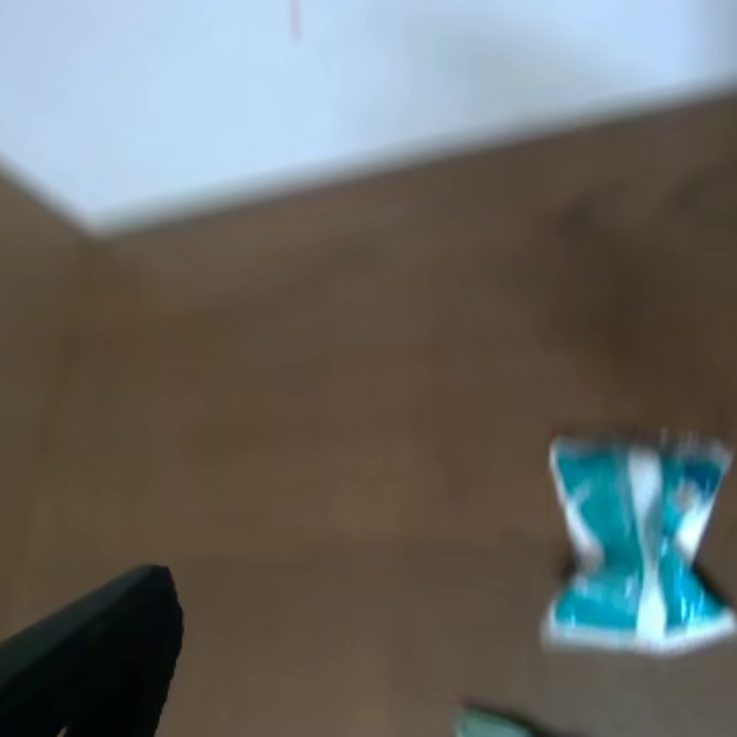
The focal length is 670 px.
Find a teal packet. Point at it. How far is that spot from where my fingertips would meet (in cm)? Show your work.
Where the fingertips would meet: pixel (441, 605), depth ≈ 9.5 cm
Teal packet: pixel (637, 488), depth ≈ 42.7 cm
Ahead = object depth - fingertip depth = 42.7 - 9.5 = 33.2 cm
Right of the fingertips ≈ 12.2 cm
Down from the fingertips ≈ 4.2 cm
Straight-line distance = √(ahead² + right² + down²) = √(33.2² + 12.2² + 4.2²) = 35.6 cm
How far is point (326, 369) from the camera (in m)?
0.58
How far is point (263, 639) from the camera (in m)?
0.51
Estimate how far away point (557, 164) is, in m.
0.58
